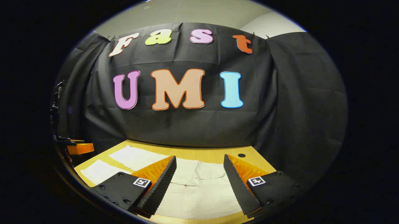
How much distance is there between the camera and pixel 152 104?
563mm

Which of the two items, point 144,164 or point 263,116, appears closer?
point 144,164

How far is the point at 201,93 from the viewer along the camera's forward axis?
1.837 ft

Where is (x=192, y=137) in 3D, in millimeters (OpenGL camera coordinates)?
(-51, -173, -627)

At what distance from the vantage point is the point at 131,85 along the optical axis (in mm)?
516

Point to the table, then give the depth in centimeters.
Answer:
(199, 152), 59.0 centimeters

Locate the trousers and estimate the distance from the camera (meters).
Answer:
(199, 183), 0.315 meters

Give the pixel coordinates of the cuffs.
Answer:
(99,169)

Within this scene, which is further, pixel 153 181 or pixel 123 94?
pixel 123 94

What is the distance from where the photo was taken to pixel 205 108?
1.897 feet

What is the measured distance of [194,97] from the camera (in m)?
0.558

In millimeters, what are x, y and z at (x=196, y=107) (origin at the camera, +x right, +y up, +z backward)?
(-21, 44, -574)

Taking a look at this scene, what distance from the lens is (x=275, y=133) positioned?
2.013 ft

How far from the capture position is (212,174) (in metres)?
0.373

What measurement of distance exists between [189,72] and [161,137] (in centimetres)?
50.6

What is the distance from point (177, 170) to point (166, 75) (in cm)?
59.2

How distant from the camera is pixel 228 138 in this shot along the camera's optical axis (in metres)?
0.625

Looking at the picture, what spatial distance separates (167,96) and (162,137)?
12.26 inches

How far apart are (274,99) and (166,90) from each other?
0.736 m

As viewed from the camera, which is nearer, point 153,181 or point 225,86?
point 153,181
